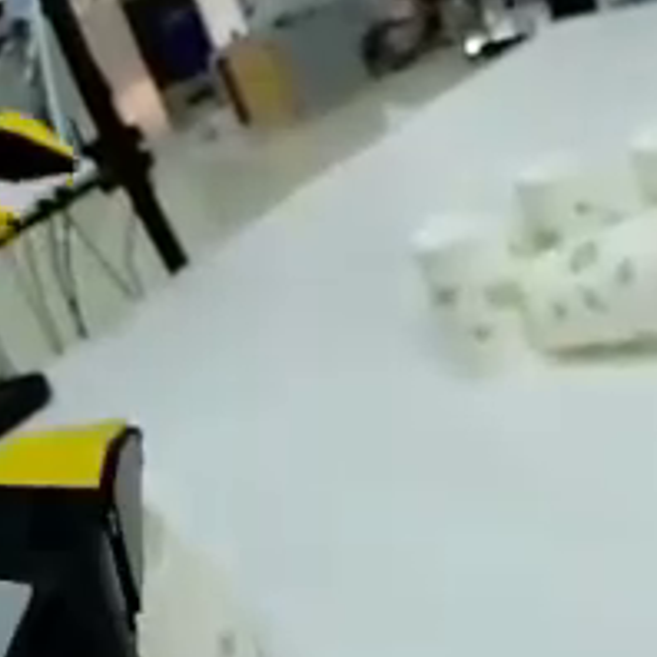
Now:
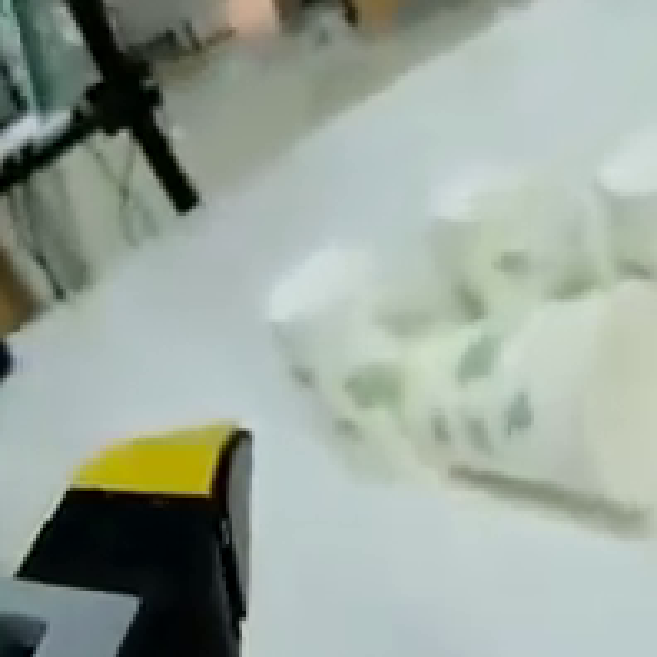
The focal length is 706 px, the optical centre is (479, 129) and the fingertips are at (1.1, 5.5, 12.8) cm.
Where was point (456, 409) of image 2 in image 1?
[574, 288]
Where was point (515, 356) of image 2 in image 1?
[612, 246]
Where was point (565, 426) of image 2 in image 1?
out of view
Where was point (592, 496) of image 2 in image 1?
out of view
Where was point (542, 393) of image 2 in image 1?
[638, 260]
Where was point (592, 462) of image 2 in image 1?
out of view
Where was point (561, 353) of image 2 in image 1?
[644, 240]
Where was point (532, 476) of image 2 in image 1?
[625, 334]
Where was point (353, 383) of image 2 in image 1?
[489, 293]
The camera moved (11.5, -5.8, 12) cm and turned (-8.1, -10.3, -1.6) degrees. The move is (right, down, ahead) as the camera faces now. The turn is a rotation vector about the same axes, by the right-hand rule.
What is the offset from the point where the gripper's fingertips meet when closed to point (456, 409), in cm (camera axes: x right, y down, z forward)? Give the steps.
In image 1: (574, 288)
Lens distortion: large, but it has little effect on this depth
Corrected for the turn = (574, 288) rotated by (8.1, 10.3, 1.6) degrees = (701, 194)
Shift in x = 701 - 456 = 245 px
Pixels from centre = 701 - 479 = 222 px
Depth = (focal length · move right - pixels from centre · move ahead) / shift = (706 · 11.5 - 222 · 12) / 245 = (8119 - 2664) / 245 = 5455 / 245 = 22.3 cm
Right of the camera ≈ -0.8 cm
Down from the camera ≈ 9.4 cm
From the fingertips = (right, down, depth) - fingertips = (-0.8, 9.4, 22.3) - (1.1, 5.5, 12.8) = (-1.9, 3.9, 9.5) cm
Between the fingers? no
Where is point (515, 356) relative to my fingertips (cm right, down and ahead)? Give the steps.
In image 1: (612, 246)
Lens distortion: small
Corrected for the turn = (612, 246) rotated by (8.1, 10.3, 1.6) degrees = (745, 154)
Shift in x = 745 - 515 = 230 px
Pixels from centre = 745 - 479 = 266 px
Depth = (focal length · move right - pixels from centre · move ahead) / shift = (706 · 11.5 - 266 · 12) / 230 = (8119 - 3192) / 230 = 4927 / 230 = 21.4 cm
Right of the camera ≈ 1.1 cm
Down from the camera ≈ 7.2 cm
From the fingertips = (right, down, depth) - fingertips = (1.1, 7.2, 21.4) - (1.1, 5.5, 12.8) = (0.0, 1.7, 8.6) cm
Between the fingers? no
